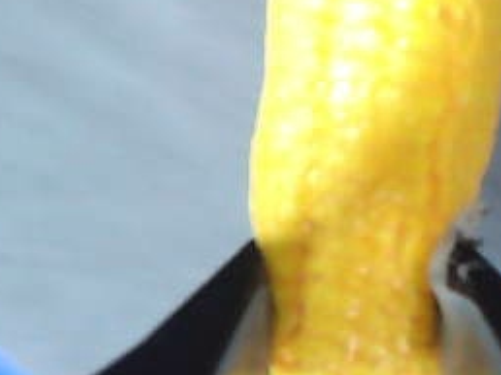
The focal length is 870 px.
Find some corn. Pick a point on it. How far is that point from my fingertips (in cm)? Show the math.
Where the fingertips would meet: at (358, 263), depth: about 13.4 cm
Corn: at (383, 20), depth: about 10.6 cm
Forward = object depth - fingertip depth = 10.6 - 13.4 = -2.8 cm
Right of the fingertips: about 0.3 cm
Down from the fingertips: about -3.5 cm
Straight-line distance = sqrt(forward^2 + right^2 + down^2) = sqrt((-2.8)^2 + 0.3^2 + (-3.5)^2) = 4.5 cm
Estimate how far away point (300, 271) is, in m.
0.115
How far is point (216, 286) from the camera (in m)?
0.111
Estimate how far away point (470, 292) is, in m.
0.111
